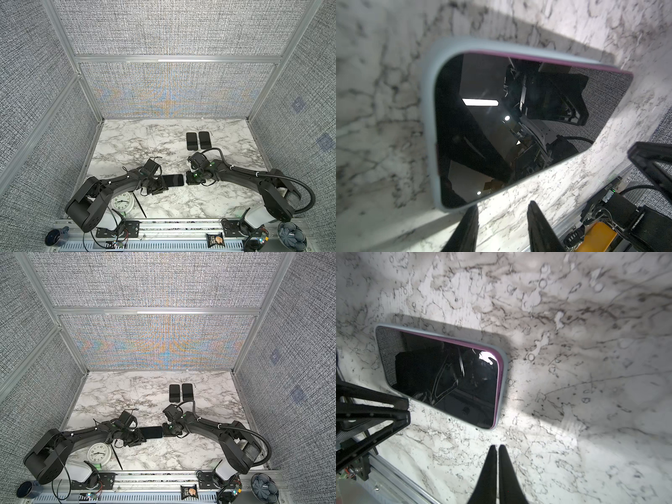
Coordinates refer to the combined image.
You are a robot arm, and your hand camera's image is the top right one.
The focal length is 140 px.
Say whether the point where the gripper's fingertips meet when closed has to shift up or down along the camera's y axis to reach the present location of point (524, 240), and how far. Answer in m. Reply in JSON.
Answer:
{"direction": "down", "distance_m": 0.087}

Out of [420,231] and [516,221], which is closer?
[420,231]

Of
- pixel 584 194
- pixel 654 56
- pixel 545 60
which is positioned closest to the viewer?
pixel 545 60

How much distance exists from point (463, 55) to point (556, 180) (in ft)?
0.507

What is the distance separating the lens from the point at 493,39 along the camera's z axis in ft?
0.188

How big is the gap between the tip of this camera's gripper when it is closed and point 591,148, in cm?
14.8

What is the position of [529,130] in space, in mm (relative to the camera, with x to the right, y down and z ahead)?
(16, 3, 88)

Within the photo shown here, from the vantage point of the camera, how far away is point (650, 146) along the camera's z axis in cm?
12.2

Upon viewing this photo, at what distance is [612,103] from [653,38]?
0.080 meters

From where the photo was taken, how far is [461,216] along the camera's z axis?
0.292 feet

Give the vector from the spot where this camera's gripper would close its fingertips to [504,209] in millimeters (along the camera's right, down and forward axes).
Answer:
(3, 14, 26)

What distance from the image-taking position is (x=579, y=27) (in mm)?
82

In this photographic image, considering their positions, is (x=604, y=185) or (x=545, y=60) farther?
(x=604, y=185)

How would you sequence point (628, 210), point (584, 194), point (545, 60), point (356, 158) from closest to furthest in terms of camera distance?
point (356, 158), point (545, 60), point (584, 194), point (628, 210)

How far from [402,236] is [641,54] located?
240mm

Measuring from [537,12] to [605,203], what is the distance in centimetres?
44.8

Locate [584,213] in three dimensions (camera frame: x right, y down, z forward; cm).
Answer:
(18.9, 19.3, 33.2)

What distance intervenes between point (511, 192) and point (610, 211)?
376 millimetres

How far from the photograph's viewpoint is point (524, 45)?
67mm

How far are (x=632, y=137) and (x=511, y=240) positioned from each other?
322mm

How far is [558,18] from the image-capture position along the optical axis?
71 mm

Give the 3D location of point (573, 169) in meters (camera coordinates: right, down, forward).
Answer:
(0.086, 0.051, 0.175)

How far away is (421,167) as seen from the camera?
0.061 m

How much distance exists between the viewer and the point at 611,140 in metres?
0.222

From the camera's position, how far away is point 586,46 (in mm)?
92

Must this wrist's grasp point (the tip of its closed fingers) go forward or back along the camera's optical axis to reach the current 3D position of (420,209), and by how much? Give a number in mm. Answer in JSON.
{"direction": "back", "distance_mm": 23}

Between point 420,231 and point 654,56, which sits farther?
point 654,56
